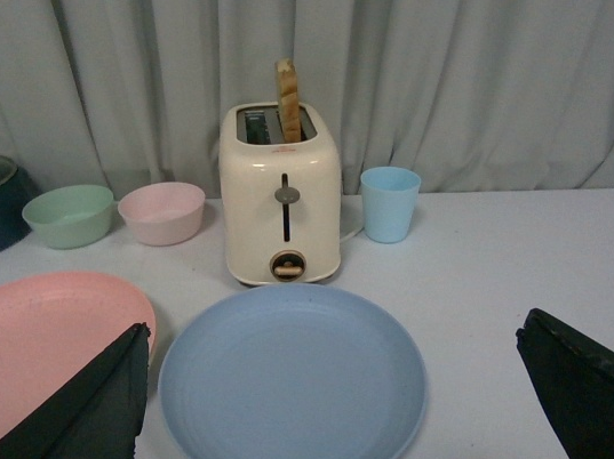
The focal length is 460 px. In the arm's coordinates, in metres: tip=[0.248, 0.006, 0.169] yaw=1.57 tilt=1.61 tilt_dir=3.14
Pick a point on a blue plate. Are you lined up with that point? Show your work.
Blue plate: pixel (293, 385)
Going straight down, the gripper lands: below the image
Error right in the image ≈ -0.004 m
Error up in the image ≈ 0.212 m
Image right, in the arm's axes = (cos(yaw), sin(yaw)) = (cos(1.57), sin(1.57)) = (0.001, 1.000)
Image up, in the arm's axes = (-sin(yaw), cos(yaw)) = (-1.000, 0.001)
Move = error right × image right + error up × image up = -0.004 × (0.001, 1.000) + 0.212 × (-1.000, 0.001) = (-0.212, -0.004) m
Goal = tip + move = (0.248, 0.006) + (-0.212, -0.004) = (0.036, 0.002) m
Distance to move = √((-0.212)² + (-0.004)²) = 0.212 m
Lined up (within 0.02 m)? 0.212 ≥ 0.02, so no
